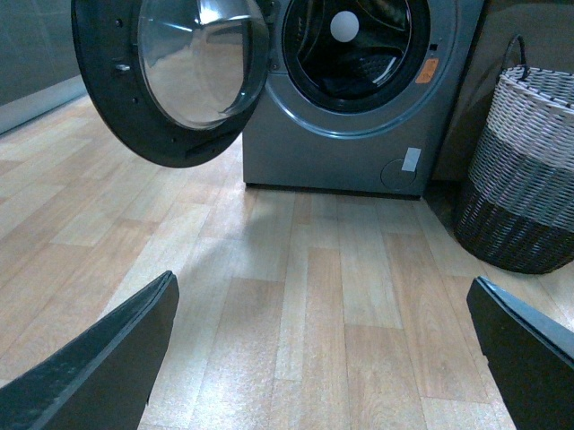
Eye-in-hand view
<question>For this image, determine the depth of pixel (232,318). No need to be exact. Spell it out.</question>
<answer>seven hundred fifty-six millimetres</answer>
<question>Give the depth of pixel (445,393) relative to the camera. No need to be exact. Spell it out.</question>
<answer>six hundred thirty-two millimetres</answer>
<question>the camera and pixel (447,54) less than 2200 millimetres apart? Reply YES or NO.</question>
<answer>YES</answer>
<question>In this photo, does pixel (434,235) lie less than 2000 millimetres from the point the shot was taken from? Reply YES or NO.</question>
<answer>YES</answer>
